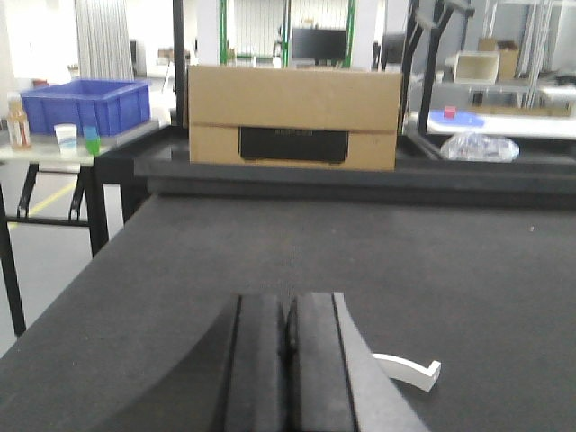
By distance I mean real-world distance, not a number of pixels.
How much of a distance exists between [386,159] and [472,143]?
100.8cm

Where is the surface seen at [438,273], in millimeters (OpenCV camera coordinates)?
(258, 123, 719)

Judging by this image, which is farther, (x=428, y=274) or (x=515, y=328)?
(x=428, y=274)

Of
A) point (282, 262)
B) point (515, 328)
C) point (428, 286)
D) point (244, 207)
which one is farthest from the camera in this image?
point (244, 207)

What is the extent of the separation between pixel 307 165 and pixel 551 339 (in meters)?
0.590

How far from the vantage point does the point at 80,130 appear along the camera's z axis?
1.649 metres

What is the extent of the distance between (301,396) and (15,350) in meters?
0.560

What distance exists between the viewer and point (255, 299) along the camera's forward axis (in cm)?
10.9

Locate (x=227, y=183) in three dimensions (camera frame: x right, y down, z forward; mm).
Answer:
(-116, -31, 1017)

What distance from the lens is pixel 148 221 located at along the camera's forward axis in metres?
0.896

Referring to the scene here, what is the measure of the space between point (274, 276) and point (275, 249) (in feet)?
0.305

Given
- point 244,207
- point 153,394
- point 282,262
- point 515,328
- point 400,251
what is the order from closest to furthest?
point 153,394, point 515,328, point 282,262, point 400,251, point 244,207

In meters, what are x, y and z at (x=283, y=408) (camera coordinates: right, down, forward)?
(0.001, 0.035, 0.074)

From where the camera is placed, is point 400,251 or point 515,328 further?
point 400,251

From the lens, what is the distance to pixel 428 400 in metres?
0.459

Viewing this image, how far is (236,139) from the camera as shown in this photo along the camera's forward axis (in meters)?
1.012

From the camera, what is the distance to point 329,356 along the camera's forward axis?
0.276ft

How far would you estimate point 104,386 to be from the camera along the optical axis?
46.5 cm

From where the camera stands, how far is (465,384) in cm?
48.1

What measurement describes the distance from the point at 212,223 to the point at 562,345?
598 millimetres

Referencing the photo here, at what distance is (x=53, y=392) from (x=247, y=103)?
68.8 centimetres

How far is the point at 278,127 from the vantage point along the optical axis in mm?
1001

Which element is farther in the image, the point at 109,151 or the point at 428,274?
the point at 109,151
